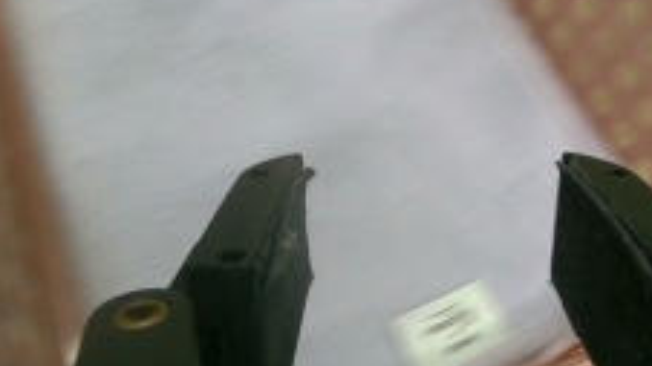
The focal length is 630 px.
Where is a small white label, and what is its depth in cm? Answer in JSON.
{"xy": [451, 329], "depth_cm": 19.3}
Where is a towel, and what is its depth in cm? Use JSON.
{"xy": [246, 30], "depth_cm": 22.1}
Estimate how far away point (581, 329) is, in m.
0.092
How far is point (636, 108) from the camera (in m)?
0.218
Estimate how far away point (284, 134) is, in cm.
21.0
